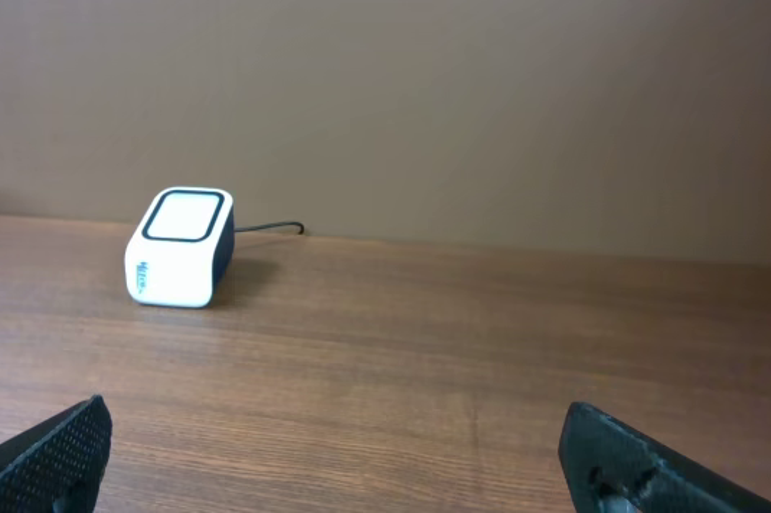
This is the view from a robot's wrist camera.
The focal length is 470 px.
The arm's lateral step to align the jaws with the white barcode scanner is 6.0 in left.
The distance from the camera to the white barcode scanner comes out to 17.9 in.
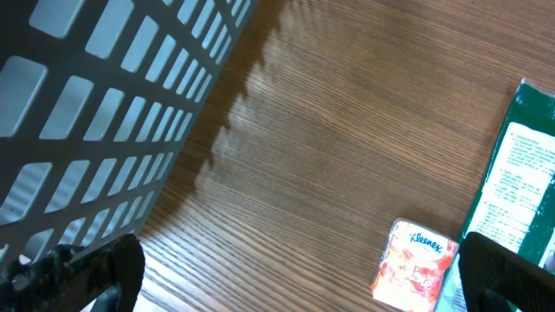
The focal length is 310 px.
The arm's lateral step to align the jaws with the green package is 8.6 in right.
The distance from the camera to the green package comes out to 10.9 in.
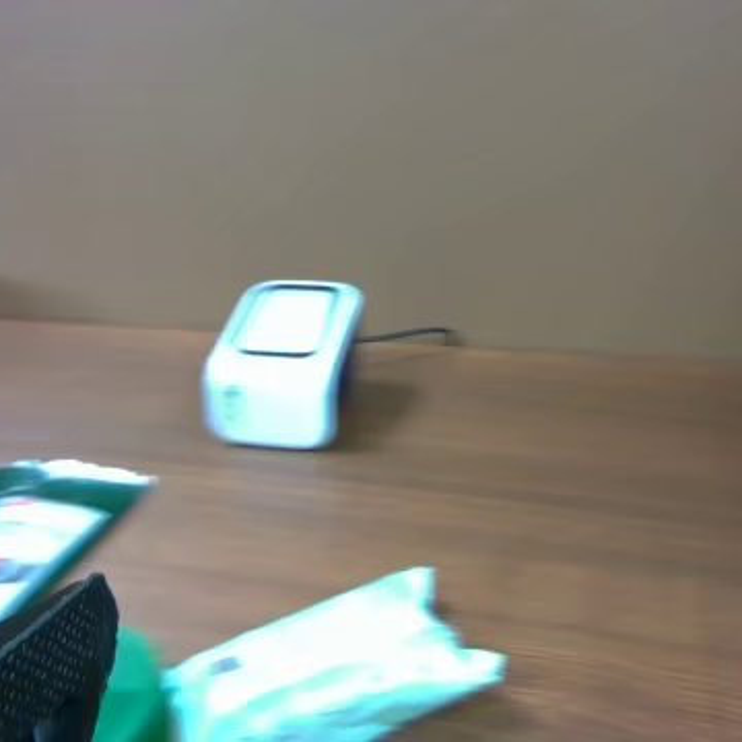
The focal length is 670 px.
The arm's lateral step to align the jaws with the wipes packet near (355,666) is 1.4 in left.
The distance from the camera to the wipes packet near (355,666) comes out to 10.6 in.
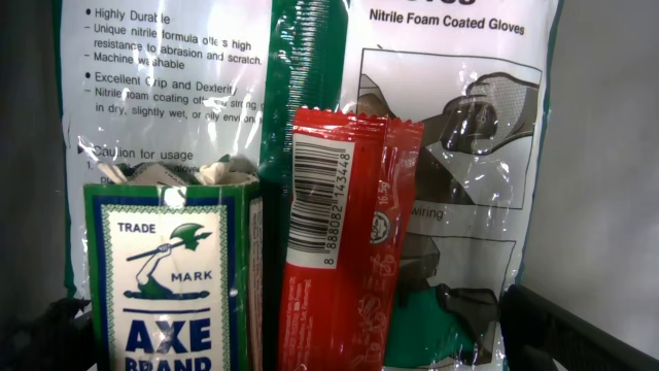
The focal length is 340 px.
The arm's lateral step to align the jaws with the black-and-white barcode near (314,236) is 0.1 in left.
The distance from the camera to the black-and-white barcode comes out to 3.3 in.
